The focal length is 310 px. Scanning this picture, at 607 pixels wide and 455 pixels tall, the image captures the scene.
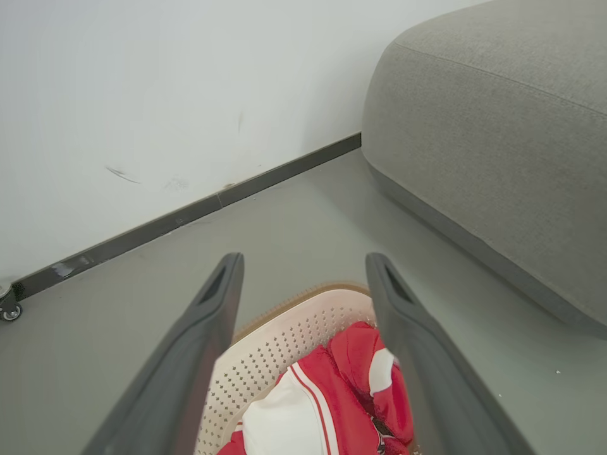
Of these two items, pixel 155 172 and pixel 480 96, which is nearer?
pixel 480 96

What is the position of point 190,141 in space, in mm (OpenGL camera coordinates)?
(-241, 183, -660)

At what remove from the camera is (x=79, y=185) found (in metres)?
0.599

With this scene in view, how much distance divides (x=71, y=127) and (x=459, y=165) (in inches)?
25.86

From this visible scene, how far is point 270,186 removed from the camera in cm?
83.4

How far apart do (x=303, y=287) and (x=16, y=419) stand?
53.3 centimetres

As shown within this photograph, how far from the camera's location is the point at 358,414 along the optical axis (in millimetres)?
345

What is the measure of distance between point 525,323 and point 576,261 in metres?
0.186

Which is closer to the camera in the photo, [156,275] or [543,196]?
[543,196]

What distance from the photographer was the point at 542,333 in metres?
0.484

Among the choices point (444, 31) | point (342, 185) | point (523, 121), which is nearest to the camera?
point (523, 121)

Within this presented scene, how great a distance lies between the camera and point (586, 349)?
457mm

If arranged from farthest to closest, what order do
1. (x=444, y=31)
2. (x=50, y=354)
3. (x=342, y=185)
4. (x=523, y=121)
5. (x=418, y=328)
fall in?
1. (x=342, y=185)
2. (x=50, y=354)
3. (x=444, y=31)
4. (x=523, y=121)
5. (x=418, y=328)

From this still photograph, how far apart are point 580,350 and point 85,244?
96.6cm

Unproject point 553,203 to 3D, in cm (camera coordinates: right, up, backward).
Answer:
(31.0, 3.0, -36.4)

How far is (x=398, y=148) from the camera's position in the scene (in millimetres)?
566

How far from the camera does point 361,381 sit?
35.7 cm

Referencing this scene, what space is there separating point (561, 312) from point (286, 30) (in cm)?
70.1

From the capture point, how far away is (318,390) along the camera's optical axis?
40.0cm

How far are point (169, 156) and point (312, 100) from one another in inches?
14.06

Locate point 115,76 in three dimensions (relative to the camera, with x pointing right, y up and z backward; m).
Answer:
(-0.323, 0.259, -0.531)

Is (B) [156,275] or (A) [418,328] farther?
(B) [156,275]

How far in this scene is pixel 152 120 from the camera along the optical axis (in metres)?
0.599
